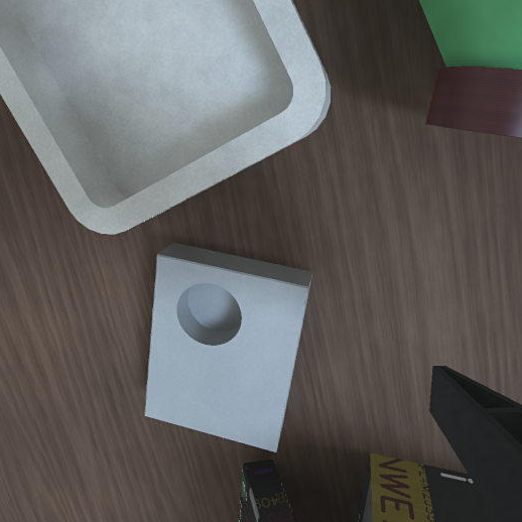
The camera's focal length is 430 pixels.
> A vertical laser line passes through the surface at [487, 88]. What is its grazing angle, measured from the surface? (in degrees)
63°.
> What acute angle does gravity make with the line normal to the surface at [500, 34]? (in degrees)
43°.
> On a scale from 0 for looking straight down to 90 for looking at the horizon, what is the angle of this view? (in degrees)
22°.
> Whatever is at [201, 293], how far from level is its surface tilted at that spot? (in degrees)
0°.
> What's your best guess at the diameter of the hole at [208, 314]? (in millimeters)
24 mm.
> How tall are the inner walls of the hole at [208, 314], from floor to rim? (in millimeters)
11 mm.
